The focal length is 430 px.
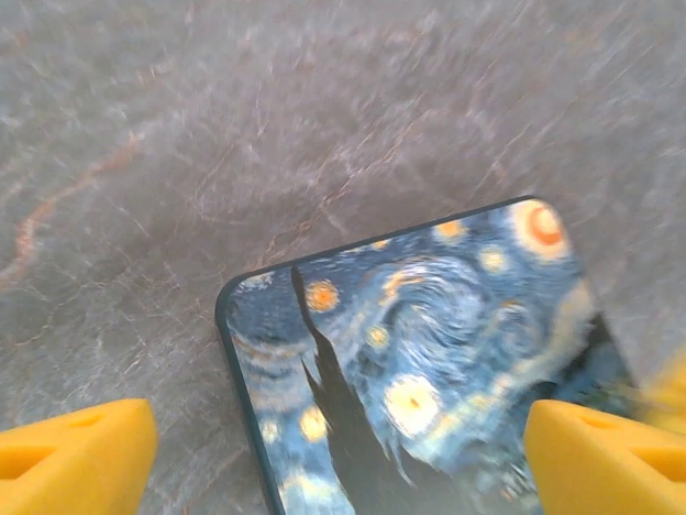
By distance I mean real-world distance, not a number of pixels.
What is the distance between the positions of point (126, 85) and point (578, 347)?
279 millimetres

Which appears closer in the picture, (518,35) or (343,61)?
(343,61)

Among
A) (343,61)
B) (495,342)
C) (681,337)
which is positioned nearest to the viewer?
(495,342)

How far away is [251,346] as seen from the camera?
6.15 inches

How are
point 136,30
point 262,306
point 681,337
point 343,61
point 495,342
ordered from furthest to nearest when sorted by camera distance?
1. point 681,337
2. point 343,61
3. point 136,30
4. point 495,342
5. point 262,306

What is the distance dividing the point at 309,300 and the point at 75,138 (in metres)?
0.168

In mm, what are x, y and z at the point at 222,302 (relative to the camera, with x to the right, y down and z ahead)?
(-44, 16, 158)

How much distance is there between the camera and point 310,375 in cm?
16.0

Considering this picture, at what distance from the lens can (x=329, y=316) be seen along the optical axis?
0.169m

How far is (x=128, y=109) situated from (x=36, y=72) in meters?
0.051

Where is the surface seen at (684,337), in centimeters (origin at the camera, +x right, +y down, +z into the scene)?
(25.7, 6.0, 32.7)

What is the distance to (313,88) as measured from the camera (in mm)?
289

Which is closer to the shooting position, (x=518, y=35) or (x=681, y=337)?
(x=681, y=337)

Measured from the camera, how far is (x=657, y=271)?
13.33 inches

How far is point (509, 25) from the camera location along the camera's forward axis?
370mm

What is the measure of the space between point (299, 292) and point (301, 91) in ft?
0.558

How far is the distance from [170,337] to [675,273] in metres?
0.374

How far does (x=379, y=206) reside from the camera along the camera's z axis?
10.94 inches

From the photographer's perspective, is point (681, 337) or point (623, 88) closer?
point (681, 337)

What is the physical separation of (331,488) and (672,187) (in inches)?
15.32

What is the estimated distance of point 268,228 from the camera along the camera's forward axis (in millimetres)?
251

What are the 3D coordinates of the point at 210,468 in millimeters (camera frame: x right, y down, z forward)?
(-64, 102, 206)

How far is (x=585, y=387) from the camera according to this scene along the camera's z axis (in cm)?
19.6
